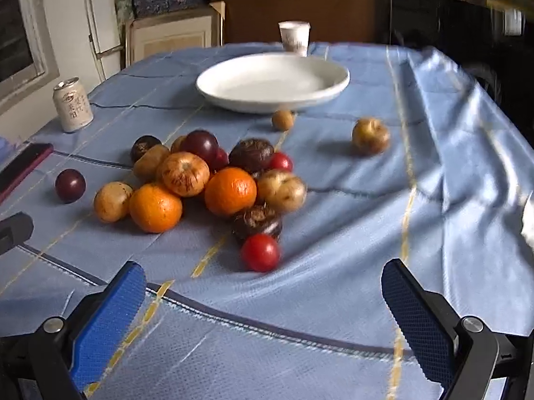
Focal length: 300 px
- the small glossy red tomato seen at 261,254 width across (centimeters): 2.7
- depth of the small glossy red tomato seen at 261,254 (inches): 7.9
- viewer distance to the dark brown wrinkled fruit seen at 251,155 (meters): 0.269
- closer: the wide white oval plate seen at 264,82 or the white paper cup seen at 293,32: wide white oval plate
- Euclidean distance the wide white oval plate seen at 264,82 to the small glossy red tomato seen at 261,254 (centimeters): 40.1
